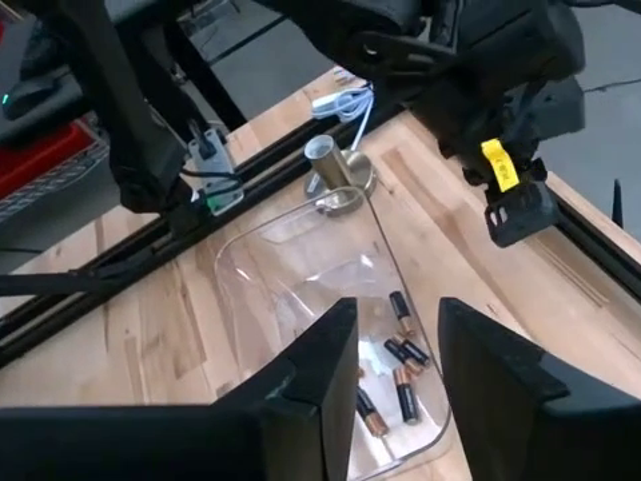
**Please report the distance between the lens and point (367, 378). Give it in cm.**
43.1 cm

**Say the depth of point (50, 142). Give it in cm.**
213.1 cm

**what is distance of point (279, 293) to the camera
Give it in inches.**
20.9 in

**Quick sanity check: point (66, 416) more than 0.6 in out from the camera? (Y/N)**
Y

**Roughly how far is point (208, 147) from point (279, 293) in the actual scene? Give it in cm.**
29.5 cm

